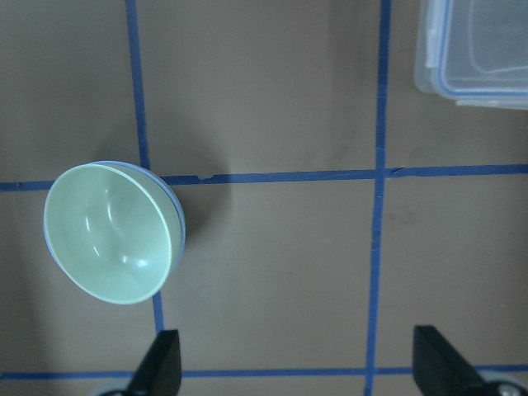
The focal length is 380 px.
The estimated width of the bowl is 13.6 centimetres.
